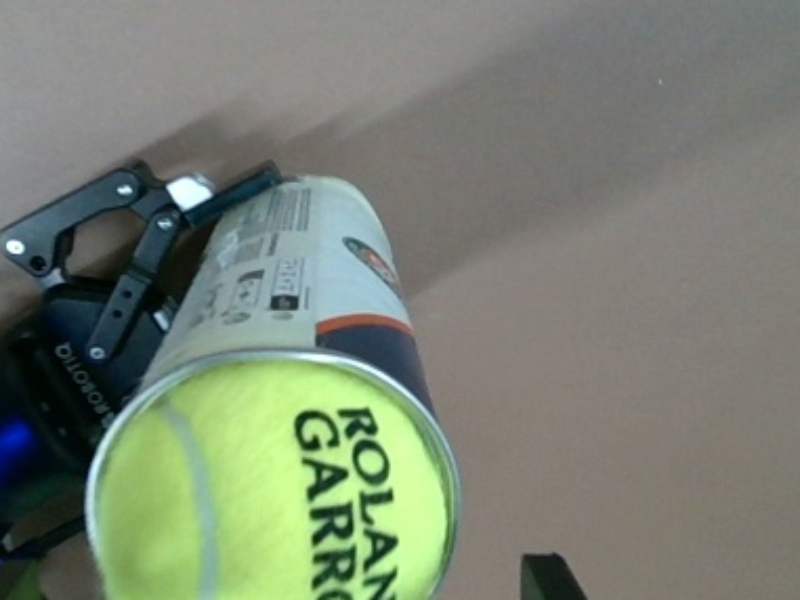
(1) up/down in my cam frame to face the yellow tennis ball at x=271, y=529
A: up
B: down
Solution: A
